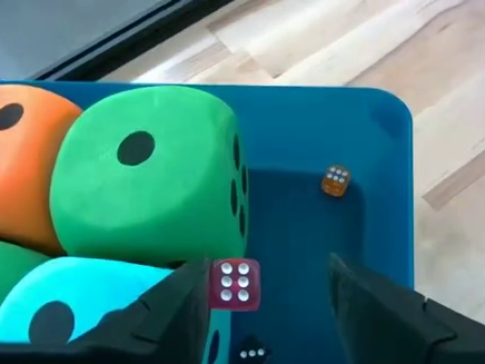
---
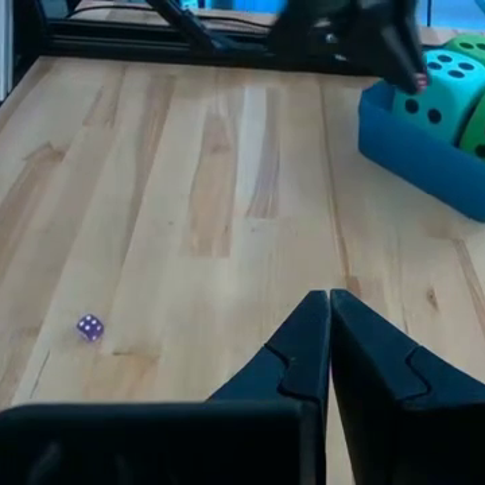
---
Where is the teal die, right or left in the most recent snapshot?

right

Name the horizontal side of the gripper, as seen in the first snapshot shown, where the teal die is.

left

